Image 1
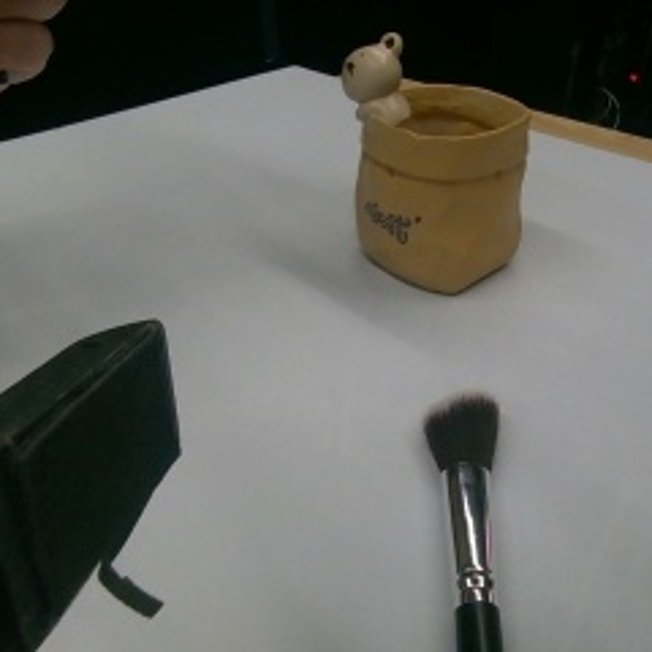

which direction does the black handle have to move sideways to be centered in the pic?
left

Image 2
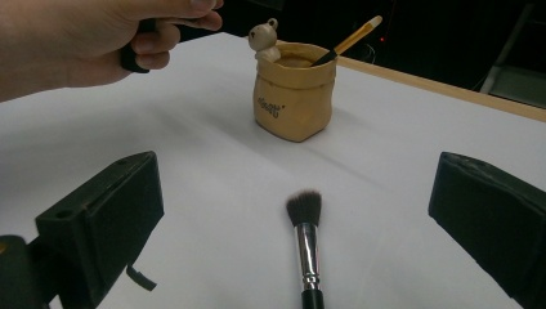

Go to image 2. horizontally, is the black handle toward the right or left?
left

